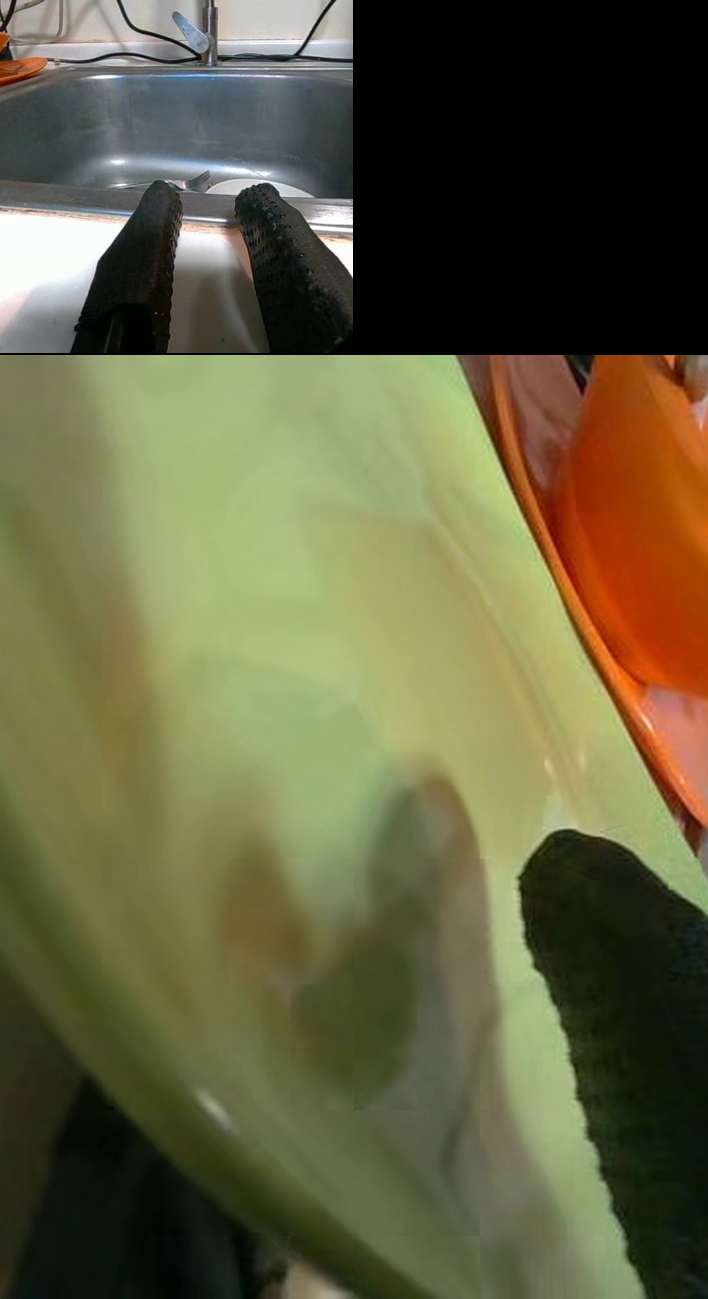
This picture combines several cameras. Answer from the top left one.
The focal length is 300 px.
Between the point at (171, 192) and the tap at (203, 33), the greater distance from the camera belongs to the tap at (203, 33).
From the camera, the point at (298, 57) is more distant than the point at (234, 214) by 39.3 centimetres.
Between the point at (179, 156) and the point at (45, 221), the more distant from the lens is the point at (179, 156).
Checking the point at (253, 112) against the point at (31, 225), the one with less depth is the point at (31, 225).
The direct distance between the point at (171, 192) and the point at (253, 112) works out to 40.8 centimetres.
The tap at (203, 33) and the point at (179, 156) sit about 20.9 centimetres from each other.
